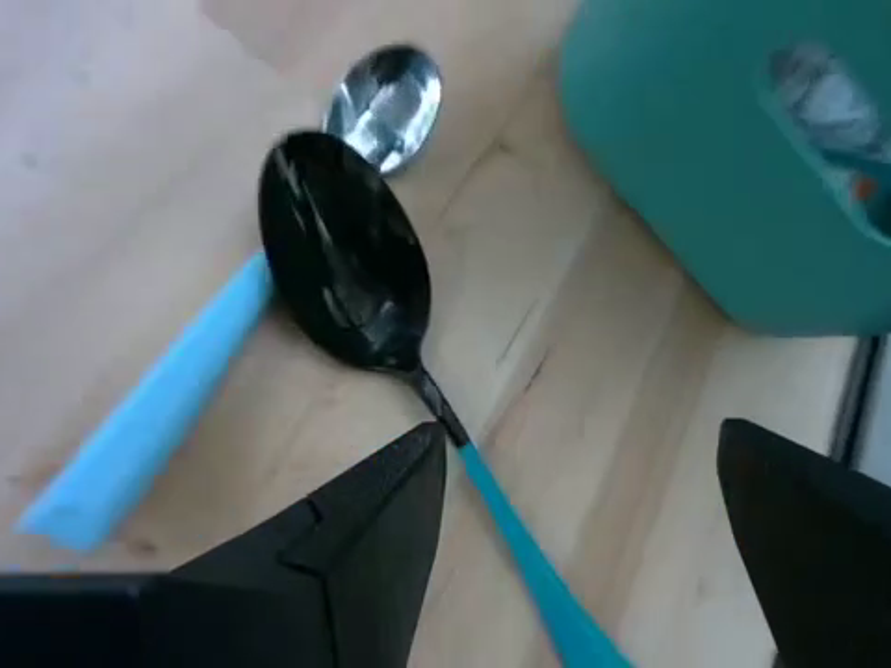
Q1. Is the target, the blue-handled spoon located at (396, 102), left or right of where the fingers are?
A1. left

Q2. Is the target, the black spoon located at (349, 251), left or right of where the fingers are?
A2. left

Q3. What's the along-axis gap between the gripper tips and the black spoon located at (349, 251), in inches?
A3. 2.3

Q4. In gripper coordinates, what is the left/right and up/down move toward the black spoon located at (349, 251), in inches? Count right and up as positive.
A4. -2.3, 0.9

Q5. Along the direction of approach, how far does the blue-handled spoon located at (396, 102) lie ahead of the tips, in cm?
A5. 9.4

